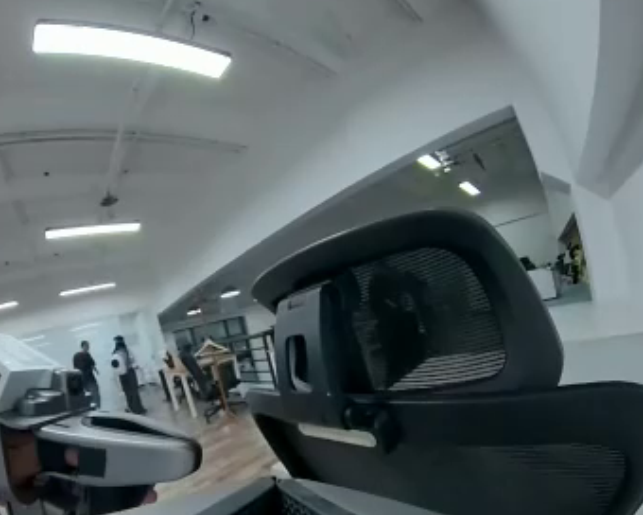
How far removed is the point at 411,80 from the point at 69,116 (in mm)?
3116

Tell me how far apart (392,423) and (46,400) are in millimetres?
280

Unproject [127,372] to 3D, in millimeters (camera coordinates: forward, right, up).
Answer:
(4189, -3546, -1952)

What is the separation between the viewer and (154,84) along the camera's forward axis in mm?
2375

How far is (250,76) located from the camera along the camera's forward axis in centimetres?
274.8

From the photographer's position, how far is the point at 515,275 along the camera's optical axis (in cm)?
22.2

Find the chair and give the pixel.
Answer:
(447, 362)

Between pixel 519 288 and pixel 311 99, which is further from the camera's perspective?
pixel 311 99

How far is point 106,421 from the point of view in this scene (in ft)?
0.467

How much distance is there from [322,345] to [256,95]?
342.0cm

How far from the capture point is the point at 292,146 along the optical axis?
332.5 centimetres

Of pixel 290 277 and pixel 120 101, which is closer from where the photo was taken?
pixel 290 277

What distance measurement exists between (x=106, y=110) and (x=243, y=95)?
1.390m

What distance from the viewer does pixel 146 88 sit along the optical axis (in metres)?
2.373

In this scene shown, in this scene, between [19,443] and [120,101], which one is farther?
[120,101]

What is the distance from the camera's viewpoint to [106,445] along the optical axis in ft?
0.368

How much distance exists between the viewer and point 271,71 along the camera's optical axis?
2740 millimetres

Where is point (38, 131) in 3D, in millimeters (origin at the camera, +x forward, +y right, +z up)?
(2060, -2675, 1472)
